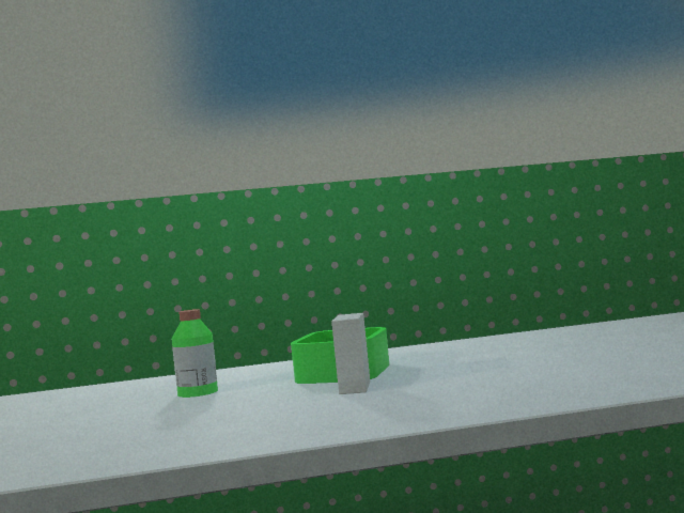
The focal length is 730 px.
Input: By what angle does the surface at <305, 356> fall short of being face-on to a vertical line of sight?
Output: 90 deg
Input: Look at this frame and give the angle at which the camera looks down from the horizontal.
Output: 1 deg
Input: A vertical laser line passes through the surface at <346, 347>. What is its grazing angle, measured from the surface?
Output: 0 deg
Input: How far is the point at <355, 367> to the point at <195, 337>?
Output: 246 millimeters
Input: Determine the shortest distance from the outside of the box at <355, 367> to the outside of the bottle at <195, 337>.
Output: 191 millimeters
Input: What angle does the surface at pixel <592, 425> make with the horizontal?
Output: 90 deg
